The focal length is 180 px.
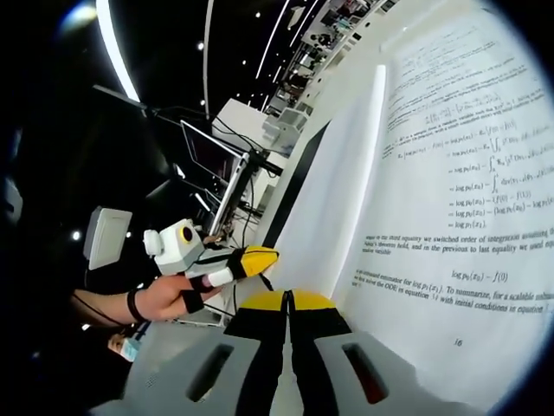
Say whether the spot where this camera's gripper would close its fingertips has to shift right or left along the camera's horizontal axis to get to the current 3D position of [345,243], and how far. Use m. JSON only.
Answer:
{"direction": "right", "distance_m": 0.036}

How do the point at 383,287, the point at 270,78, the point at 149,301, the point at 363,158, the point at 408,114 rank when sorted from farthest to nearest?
the point at 270,78, the point at 149,301, the point at 363,158, the point at 408,114, the point at 383,287

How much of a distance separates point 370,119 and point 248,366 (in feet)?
0.662

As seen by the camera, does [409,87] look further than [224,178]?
No

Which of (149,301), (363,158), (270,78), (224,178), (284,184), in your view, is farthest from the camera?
(270,78)

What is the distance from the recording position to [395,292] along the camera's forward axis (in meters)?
0.061

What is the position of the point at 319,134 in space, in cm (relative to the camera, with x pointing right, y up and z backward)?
(7.5, 16.3, -36.0)

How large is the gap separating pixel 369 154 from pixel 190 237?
0.250 meters

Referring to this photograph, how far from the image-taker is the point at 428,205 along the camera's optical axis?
6.2 cm

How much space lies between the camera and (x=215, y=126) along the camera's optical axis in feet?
13.374

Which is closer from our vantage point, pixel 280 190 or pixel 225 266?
pixel 225 266

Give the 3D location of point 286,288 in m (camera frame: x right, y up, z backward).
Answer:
(0.001, -0.075, -0.168)

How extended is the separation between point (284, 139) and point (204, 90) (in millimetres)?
2123

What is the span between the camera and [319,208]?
18.5cm

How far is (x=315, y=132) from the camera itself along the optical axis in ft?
1.381

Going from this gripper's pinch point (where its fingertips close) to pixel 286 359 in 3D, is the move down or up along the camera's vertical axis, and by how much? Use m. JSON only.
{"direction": "down", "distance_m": 0.055}

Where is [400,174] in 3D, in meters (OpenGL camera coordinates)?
(0.066, 0.021, -0.088)

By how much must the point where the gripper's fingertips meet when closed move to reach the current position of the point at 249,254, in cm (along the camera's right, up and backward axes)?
(-5.1, 0.5, -11.2)

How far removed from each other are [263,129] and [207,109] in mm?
1515

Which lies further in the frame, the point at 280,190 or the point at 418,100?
the point at 280,190

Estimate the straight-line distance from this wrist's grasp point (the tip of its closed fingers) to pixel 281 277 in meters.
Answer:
0.067

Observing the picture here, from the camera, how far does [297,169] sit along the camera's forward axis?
403 millimetres

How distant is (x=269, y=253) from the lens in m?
0.238

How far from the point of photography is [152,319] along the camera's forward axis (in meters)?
0.195

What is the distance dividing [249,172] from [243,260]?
1.451ft

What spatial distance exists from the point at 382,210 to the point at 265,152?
4374 millimetres

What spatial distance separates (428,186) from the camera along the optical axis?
0.211ft
